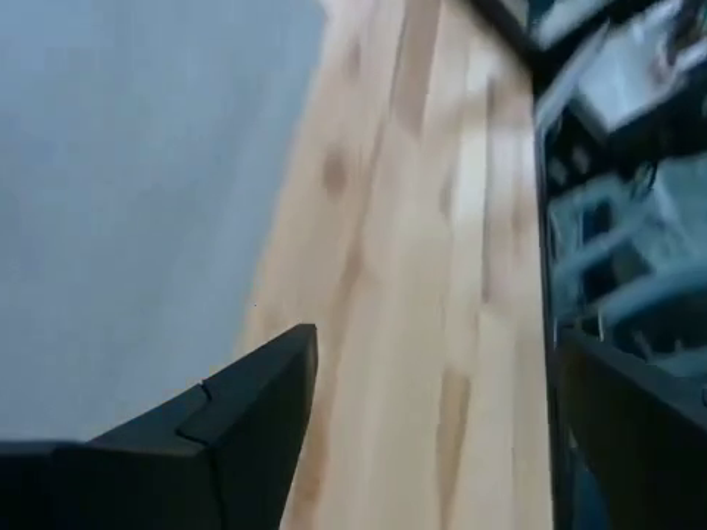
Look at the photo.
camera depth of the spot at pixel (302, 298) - 10.6 in.
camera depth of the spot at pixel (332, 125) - 13.2 in.
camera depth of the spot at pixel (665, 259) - 78.1 in.
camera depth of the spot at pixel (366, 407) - 10.7 in.
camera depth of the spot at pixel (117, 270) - 8.3 in.
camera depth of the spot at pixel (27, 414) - 6.9 in.
